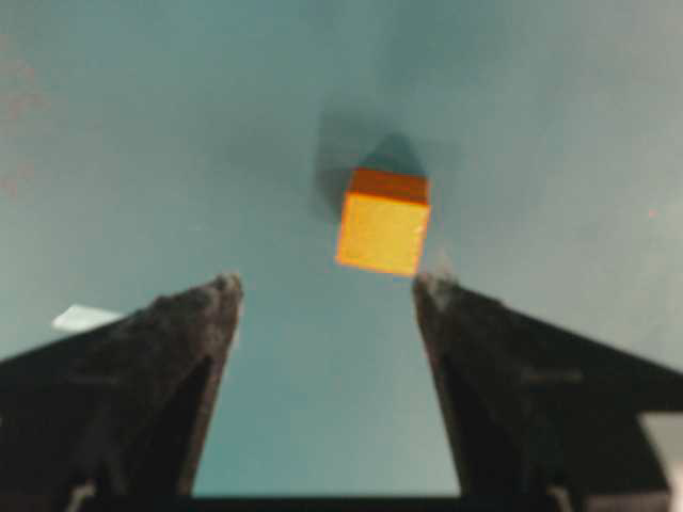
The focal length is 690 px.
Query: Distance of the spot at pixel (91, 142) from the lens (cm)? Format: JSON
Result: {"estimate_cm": 22.7}
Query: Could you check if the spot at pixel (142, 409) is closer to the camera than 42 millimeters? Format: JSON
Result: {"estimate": false}
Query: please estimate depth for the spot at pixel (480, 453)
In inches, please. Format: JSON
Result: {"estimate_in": 4.8}
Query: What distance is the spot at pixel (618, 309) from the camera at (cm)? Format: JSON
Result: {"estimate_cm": 22.8}
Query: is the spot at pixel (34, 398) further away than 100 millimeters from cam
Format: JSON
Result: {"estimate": false}
